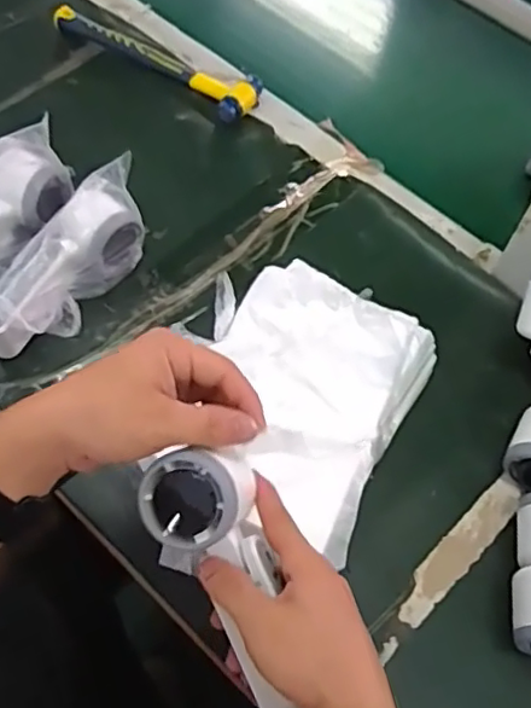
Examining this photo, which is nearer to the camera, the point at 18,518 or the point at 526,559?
the point at 18,518

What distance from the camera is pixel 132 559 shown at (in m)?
0.486

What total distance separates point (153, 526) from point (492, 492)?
286 mm

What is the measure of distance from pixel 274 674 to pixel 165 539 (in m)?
0.097

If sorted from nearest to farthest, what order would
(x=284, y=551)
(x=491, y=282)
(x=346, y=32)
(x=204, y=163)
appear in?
(x=284, y=551)
(x=491, y=282)
(x=204, y=163)
(x=346, y=32)

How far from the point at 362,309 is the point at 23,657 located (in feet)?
1.606

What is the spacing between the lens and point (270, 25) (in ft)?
7.515

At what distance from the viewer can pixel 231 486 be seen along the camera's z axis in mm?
379

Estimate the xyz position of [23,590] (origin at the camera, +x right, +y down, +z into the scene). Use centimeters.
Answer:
(-27.0, 26.3, 73.3)

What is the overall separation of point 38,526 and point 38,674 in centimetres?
17.7

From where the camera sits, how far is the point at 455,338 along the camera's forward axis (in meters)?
0.624

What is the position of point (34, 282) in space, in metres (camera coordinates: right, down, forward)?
(-0.186, -0.056, 0.558)

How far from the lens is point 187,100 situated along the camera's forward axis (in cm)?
74.4

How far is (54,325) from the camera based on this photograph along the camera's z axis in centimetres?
58.7

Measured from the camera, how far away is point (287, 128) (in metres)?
0.753

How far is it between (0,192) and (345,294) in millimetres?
307

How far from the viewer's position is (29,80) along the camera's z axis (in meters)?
0.762

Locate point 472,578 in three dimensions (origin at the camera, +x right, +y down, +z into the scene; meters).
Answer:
(0.153, 0.167, 0.505)

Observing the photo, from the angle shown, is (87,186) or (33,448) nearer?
(33,448)

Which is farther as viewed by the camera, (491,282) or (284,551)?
(491,282)

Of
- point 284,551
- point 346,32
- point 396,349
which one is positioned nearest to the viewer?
point 284,551

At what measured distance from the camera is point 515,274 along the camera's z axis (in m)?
0.631

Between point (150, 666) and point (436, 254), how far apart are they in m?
0.808
